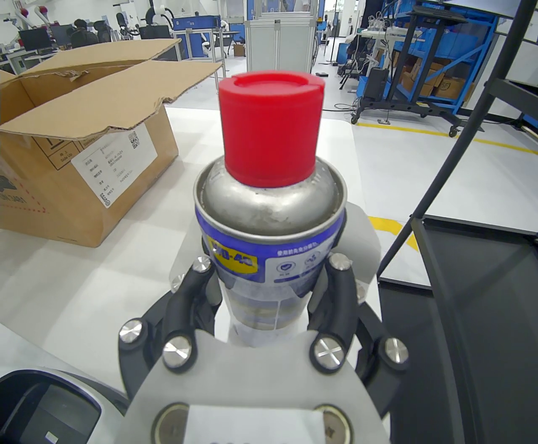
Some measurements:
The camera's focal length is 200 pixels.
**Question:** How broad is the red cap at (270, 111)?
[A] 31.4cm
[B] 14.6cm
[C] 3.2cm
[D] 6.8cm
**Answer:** C

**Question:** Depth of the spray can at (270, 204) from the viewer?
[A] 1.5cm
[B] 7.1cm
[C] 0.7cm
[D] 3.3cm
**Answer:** B

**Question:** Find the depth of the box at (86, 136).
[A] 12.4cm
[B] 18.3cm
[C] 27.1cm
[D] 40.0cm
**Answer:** A

